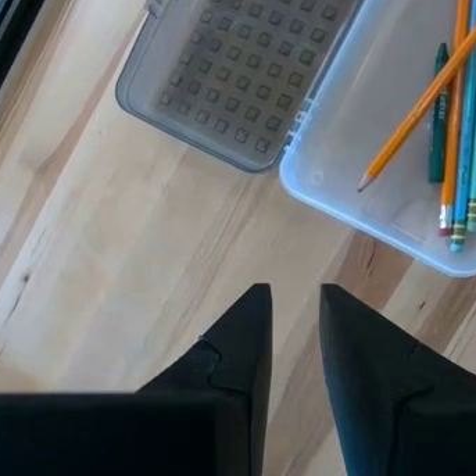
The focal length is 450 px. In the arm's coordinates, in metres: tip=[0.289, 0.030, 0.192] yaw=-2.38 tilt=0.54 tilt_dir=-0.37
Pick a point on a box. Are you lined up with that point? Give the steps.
Box: at (382, 196)
Going straight down, the gripper lands at: (349, 297)
Gap right in the picture: about 0.024 m
Gap up in the picture: about 0.066 m
Picture right, in the arm's axes = (cos(yaw), sin(yaw)) = (cos(-2.38), sin(-2.38)) = (-0.724, -0.690)
Picture up, in the arm's axes = (-sin(yaw), cos(yaw)) = (0.690, -0.724)
Move = gap right * picture right + gap up * picture up = 0.024 * (-0.724, -0.690) + 0.066 * (0.690, -0.724) = (0.028, -0.064) m
Target = tip + move = (0.289, 0.030) + (0.028, -0.064) = (0.317, -0.034) m
Distance to move = sqrt(0.028^2 + (-0.064)^2) = 0.070 m
Lined up (within 0.02 m)? 0.070 >= 0.02, so no
